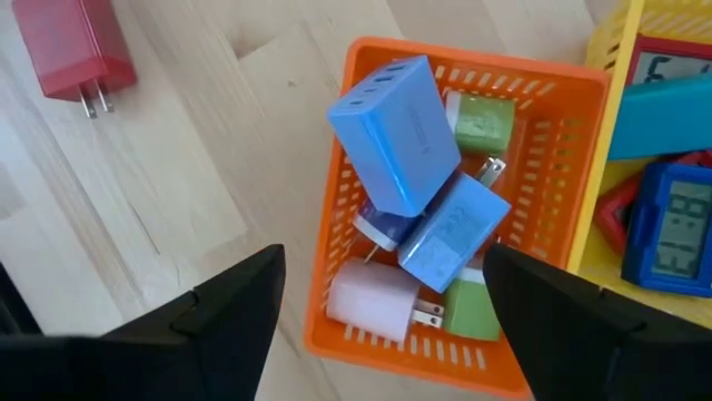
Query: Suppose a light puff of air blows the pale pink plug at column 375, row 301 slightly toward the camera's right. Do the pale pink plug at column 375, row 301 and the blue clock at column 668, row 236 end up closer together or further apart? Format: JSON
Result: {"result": "closer together"}
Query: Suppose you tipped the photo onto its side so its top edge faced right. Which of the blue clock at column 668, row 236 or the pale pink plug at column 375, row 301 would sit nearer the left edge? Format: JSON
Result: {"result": "the pale pink plug"}
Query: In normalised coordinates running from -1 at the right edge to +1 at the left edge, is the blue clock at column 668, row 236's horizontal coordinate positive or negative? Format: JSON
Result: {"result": "negative"}
